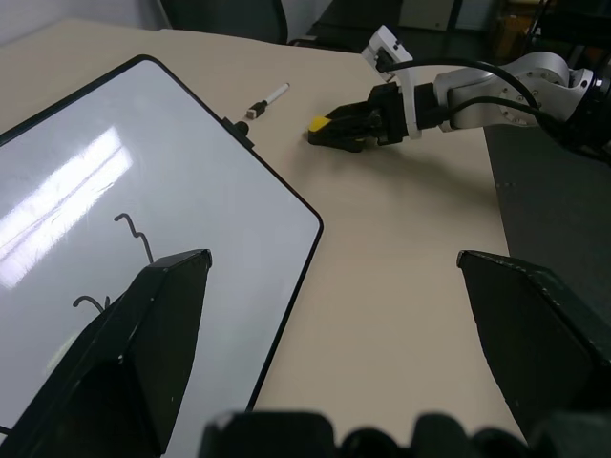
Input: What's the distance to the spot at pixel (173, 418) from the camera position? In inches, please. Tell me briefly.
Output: The estimated depth of the spot at pixel (173, 418) from the camera is 3.0 inches.
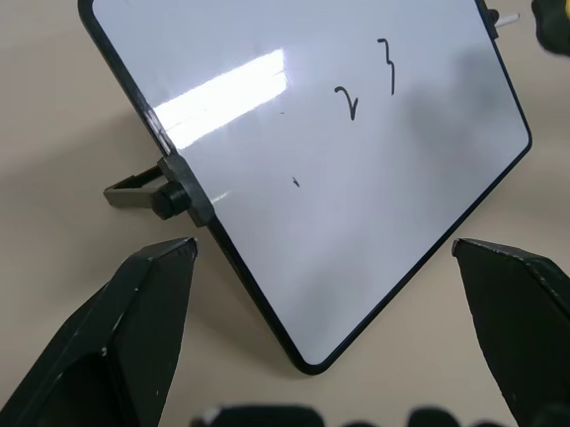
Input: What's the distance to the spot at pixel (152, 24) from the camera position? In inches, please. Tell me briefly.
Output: The estimated depth of the spot at pixel (152, 24) from the camera is 6.2 inches.
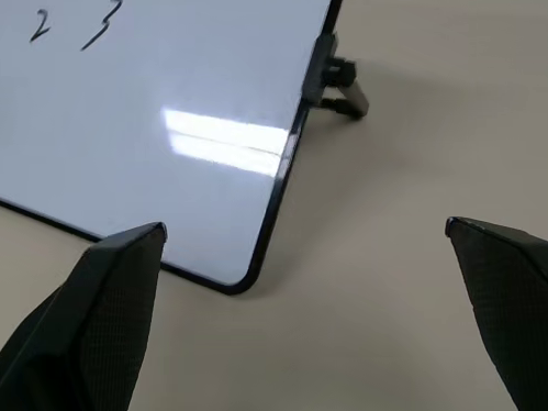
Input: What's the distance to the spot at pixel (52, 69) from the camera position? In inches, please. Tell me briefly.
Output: The estimated depth of the spot at pixel (52, 69) from the camera is 8.6 inches.
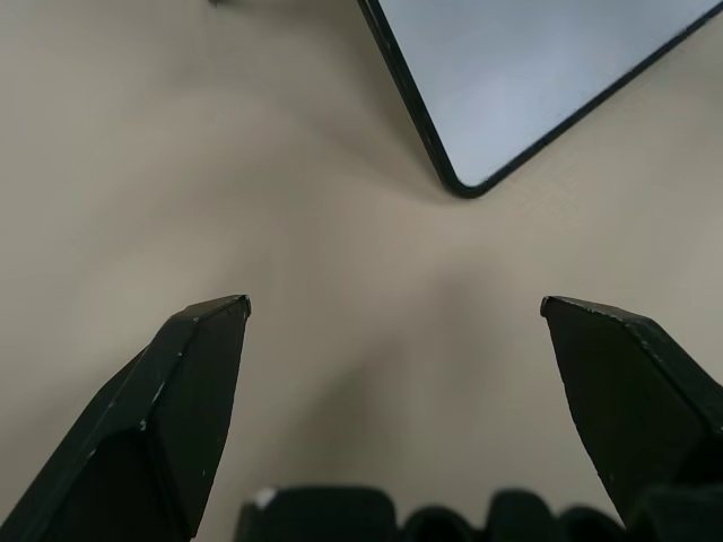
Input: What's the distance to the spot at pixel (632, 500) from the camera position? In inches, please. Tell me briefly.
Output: The estimated depth of the spot at pixel (632, 500) from the camera is 2.8 inches.
